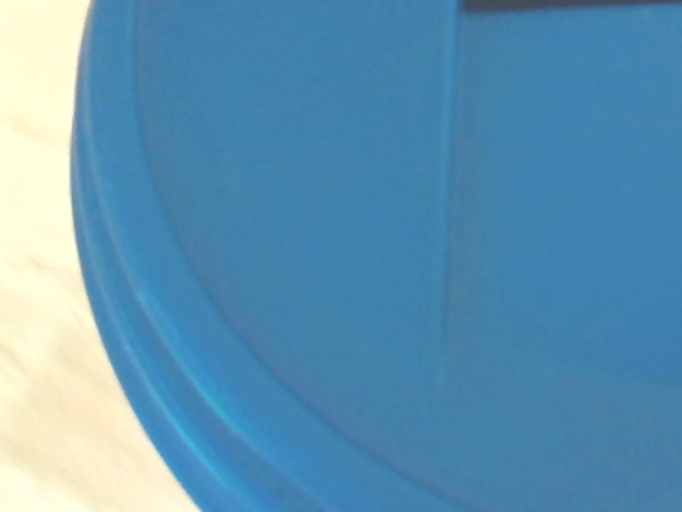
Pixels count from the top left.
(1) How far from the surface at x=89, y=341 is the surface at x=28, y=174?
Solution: 0.054 metres.
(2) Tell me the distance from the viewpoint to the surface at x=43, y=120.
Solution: 0.321 metres.
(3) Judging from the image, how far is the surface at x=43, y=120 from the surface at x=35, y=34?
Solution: 0.024 metres.
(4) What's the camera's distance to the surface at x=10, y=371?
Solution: 0.345 metres.
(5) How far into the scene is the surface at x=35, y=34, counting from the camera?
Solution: 0.314 metres.
